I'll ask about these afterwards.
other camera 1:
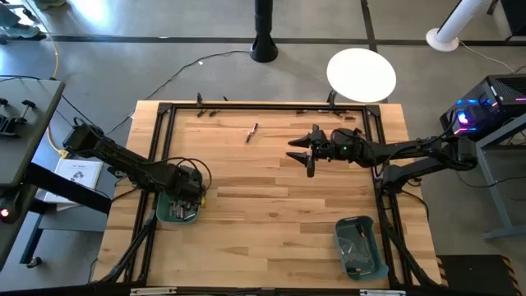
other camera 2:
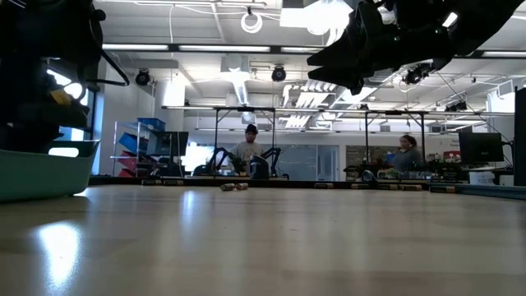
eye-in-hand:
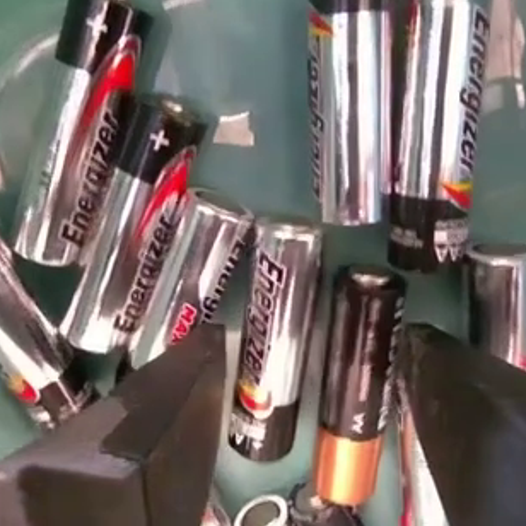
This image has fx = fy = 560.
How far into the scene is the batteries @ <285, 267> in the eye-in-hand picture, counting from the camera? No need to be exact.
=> 4 inches
